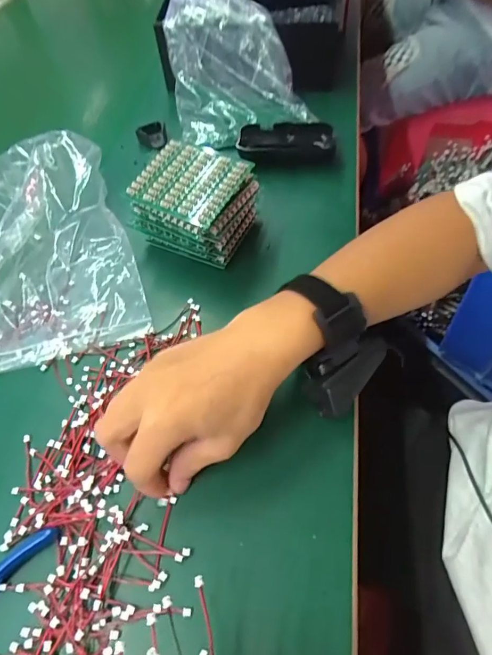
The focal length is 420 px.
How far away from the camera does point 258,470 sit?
11.98 inches

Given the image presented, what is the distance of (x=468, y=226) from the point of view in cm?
31.3

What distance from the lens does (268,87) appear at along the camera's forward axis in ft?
1.647

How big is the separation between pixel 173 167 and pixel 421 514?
434 mm

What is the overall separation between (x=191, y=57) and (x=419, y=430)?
52.3cm

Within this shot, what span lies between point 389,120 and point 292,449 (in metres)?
0.976

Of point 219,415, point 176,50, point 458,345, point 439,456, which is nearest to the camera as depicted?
point 219,415

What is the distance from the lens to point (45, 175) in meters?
0.385

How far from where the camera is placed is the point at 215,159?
0.373 meters

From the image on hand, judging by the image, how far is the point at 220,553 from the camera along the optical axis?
0.281 m

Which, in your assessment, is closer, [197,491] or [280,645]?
[280,645]

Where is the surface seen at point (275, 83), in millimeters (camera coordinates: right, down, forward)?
(36, -300, 498)

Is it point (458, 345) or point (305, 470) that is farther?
point (458, 345)

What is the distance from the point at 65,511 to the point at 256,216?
0.301 m

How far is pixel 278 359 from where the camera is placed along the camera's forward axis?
264 mm

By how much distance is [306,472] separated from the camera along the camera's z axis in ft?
0.988

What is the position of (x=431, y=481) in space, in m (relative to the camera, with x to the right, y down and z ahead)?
(0.201, 0.166, 0.466)

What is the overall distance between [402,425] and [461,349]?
0.291 metres

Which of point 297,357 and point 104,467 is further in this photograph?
point 104,467

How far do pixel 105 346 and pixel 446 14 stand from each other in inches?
42.46

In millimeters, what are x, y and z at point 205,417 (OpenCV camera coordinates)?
(-23, 52, 250)

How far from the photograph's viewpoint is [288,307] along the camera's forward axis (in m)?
0.281

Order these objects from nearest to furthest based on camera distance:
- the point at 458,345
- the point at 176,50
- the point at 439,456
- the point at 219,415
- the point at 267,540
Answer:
the point at 219,415
the point at 267,540
the point at 439,456
the point at 176,50
the point at 458,345
